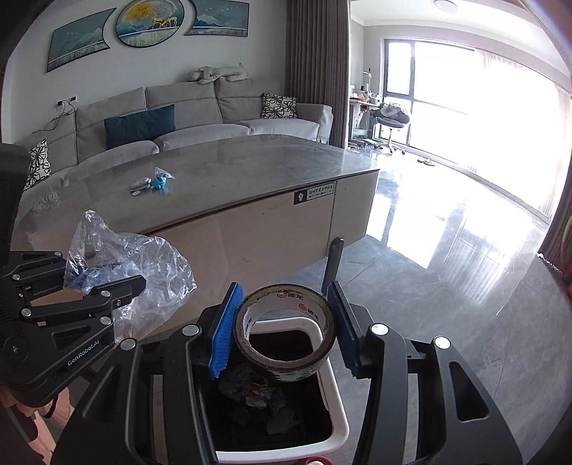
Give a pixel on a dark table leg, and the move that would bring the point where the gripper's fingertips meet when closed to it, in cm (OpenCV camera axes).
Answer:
[334, 261], offset (14.2, 3.9, 49.5)

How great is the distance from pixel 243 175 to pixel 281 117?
188.9cm

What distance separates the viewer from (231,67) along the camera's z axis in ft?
5.86

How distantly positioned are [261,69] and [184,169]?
2436 mm

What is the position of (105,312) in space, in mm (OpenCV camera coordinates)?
(-110, 47, 95)

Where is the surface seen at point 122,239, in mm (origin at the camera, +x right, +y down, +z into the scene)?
(-123, 3, 134)

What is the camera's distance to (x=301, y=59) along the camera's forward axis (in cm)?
204.8

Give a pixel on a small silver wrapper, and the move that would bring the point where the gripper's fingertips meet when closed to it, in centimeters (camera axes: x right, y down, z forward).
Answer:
(139,186), offset (-32.6, -14.6, 27.7)

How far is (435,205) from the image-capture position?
1.41 m

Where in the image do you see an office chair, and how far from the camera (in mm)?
(391, 125), 2695 mm

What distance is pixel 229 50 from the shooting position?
1777mm

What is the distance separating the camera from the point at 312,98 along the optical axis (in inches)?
86.81

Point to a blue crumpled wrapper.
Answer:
(161, 181)

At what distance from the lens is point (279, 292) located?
0.355 ft

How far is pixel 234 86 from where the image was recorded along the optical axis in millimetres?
1856

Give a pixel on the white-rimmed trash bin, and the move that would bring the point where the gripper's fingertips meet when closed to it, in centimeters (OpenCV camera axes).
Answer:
(335, 401), offset (5.9, 15.8, 7.0)

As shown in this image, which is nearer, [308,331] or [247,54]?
[308,331]

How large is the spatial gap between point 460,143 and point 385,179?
7.518ft

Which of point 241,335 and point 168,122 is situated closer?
point 241,335

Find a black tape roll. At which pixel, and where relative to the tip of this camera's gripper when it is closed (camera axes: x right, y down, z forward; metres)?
[286,333], offset (0.001, 0.105, 0.169)

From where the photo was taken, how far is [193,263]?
0.36 m

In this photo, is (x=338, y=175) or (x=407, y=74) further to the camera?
(x=407, y=74)

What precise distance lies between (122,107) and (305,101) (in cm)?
202.0
